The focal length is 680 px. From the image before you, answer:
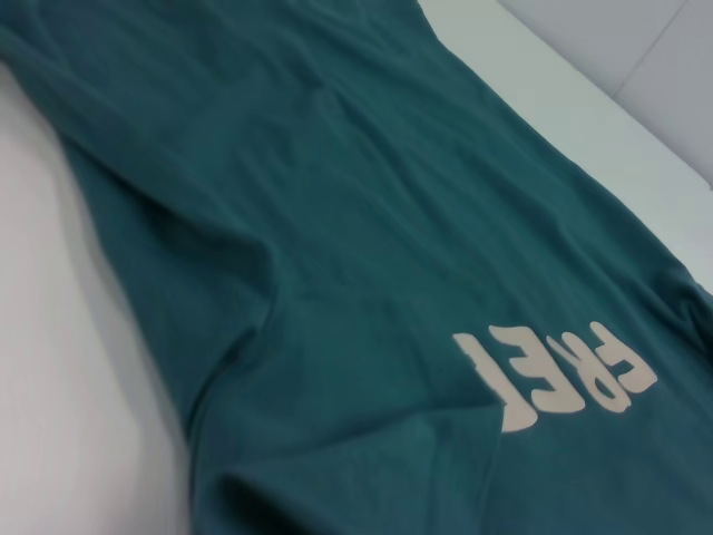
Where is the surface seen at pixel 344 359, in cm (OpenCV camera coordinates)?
(-0.2, 3.4, 26.7)

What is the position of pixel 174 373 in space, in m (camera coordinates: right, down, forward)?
(-0.058, 0.034, 0.227)

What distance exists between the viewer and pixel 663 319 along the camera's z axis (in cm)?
44.0

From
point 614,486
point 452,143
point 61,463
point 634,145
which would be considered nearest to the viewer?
point 61,463

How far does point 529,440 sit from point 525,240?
18.0 centimetres

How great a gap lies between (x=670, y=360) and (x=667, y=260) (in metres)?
0.108

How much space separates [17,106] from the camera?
30.2cm

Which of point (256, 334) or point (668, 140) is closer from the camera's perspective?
point (256, 334)

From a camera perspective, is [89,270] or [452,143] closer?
[89,270]

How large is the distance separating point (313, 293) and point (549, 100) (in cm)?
56.0

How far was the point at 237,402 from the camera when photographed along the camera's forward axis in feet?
0.734

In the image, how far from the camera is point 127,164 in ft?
0.944

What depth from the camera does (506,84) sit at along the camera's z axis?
72.6 cm

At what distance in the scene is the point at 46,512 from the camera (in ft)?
0.588

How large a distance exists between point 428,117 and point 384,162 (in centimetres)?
11.9

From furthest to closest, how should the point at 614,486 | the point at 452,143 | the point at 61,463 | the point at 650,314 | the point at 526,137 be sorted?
1. the point at 526,137
2. the point at 452,143
3. the point at 650,314
4. the point at 614,486
5. the point at 61,463

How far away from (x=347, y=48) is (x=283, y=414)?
1.299 feet

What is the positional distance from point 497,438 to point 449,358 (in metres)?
0.045

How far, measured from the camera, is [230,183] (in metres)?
0.332

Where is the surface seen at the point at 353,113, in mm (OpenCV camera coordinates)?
(3, -109, 464)

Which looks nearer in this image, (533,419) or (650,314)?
(533,419)

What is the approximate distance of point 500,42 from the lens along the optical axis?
2.828 ft

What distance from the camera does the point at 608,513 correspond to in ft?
0.902
